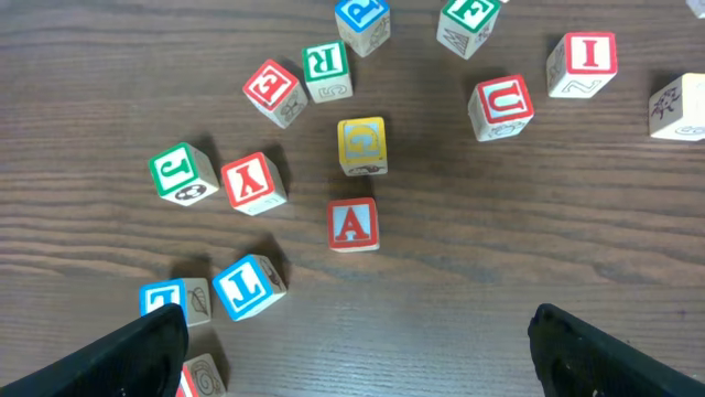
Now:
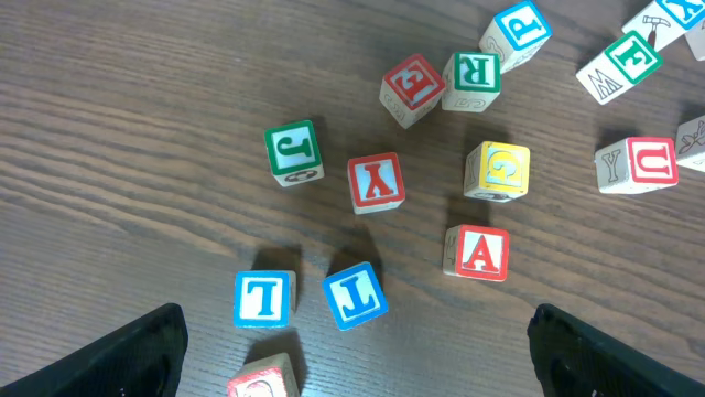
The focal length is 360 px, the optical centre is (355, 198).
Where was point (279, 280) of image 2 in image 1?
[176, 287]
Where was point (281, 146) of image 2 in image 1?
[164, 169]
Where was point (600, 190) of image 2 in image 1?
[478, 139]
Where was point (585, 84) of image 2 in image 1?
[446, 45]
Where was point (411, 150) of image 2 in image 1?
[293, 146]
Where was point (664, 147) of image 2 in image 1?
[515, 83]
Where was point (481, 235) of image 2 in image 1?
[349, 207]
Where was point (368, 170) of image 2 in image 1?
[239, 172]
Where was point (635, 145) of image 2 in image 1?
[485, 88]
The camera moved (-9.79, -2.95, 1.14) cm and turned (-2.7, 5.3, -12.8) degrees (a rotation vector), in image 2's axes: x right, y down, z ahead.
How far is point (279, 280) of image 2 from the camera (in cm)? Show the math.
Match in image 1: (176, 287)
Lens distortion: small
With the camera's turn undone = (176, 287) rotated by (2.7, -5.3, 12.8) degrees = (120, 226)
Disparity in x = 120 - 279 = -159 px
Pixels from centre = 120 - 355 = -235 px
Depth = (focal length · move right - pixels from centre · move ahead) / disparity = (360 · (-9.79) - (-235) · 1.14) / (-159) = (-3524.4 - (-267.9)) / (-159) = -3256.5 / (-159) = 20.5 cm
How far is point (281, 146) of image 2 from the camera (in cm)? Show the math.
Match in image 1: (164, 169)
Lens distortion: small
With the camera's turn undone = (164, 169) rotated by (2.7, -5.3, 12.8) degrees = (132, 102)
Disparity in x = 132 - 281 = -149 px
Pixels from centre = 132 - 355 = -223 px
Depth = (focal length · move right - pixels from centre · move ahead) / disparity = (360 · (-9.79) - (-223) · 1.14) / (-149) = (-3524.4 - (-254.22)) / (-149) = -3270.18 / (-149) = 21.9 cm
